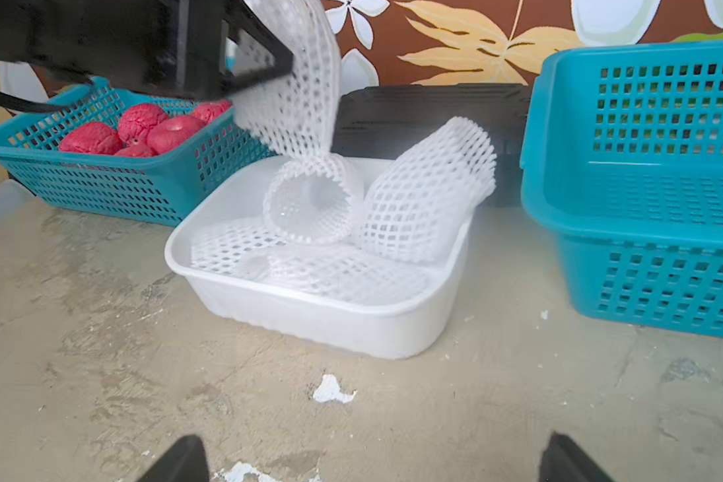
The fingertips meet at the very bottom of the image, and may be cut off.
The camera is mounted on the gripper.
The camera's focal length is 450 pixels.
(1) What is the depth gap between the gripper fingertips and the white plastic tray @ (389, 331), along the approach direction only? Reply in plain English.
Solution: Close to 164 mm.
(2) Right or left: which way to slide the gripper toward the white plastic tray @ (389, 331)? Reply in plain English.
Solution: Going by the photo, right.
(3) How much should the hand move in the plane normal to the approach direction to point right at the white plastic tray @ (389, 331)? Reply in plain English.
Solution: Go 10 mm to the right and 109 mm down.
